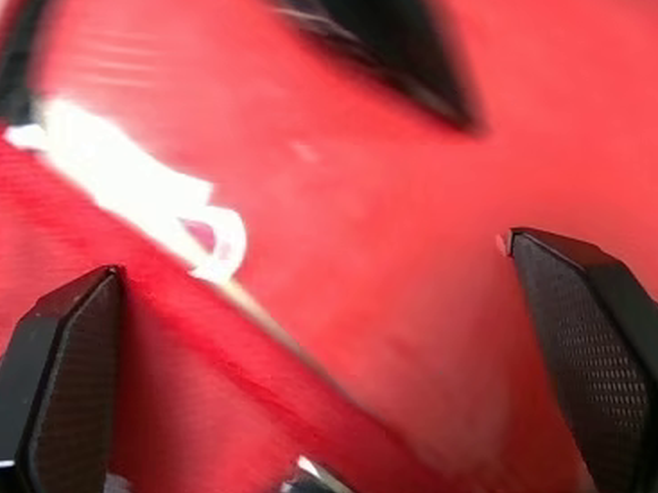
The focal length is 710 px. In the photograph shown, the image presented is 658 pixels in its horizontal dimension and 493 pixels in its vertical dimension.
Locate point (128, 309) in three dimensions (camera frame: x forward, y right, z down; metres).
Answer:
(0.131, -0.037, 0.012)

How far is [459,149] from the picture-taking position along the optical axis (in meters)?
0.150

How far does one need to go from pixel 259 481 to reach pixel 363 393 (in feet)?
0.081

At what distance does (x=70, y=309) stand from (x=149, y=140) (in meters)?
0.051

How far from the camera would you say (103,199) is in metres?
0.142

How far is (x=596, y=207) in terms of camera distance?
150 mm

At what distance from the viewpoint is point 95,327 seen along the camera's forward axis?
112 mm

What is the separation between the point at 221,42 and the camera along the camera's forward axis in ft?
0.492

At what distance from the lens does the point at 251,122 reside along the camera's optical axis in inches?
5.82

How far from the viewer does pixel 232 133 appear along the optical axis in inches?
5.79

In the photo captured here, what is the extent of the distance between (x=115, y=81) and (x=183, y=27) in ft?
0.061

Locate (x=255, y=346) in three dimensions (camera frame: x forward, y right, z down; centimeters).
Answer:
(13.2, -1.4, 1.9)

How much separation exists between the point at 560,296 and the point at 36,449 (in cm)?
7.7

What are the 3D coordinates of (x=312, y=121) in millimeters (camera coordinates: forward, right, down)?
(149, -3, -26)

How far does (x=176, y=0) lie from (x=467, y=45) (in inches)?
2.51

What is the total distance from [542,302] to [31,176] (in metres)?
0.101

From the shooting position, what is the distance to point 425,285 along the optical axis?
0.139 meters

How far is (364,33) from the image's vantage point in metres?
0.141
